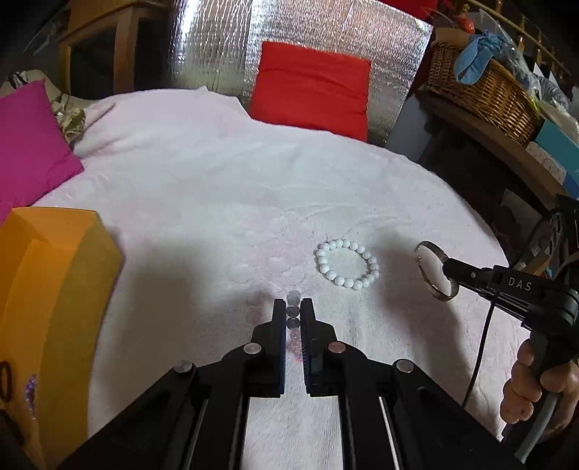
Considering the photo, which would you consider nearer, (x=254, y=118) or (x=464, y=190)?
(x=254, y=118)

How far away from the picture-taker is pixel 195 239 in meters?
0.210

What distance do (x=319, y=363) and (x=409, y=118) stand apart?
3.546ft

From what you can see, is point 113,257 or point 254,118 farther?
point 254,118

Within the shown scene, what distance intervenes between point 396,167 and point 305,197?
0.328 meters

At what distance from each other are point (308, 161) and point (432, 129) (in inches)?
34.53

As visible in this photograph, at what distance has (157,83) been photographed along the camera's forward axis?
1.979 feet

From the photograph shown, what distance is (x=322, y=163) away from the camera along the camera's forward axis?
1.235 ft

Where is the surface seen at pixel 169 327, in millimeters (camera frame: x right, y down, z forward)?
(-95, 63, 150)

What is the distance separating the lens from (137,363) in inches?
4.83

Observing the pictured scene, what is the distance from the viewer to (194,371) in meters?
0.060

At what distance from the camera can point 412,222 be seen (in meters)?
0.311

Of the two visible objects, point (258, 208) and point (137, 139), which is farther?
point (137, 139)

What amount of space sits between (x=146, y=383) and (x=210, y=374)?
0.111m

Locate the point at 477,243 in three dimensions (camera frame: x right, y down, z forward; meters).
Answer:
(0.397, -0.008, 0.342)

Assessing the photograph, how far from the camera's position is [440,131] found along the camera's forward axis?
763 millimetres

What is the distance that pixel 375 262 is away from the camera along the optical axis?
229 mm
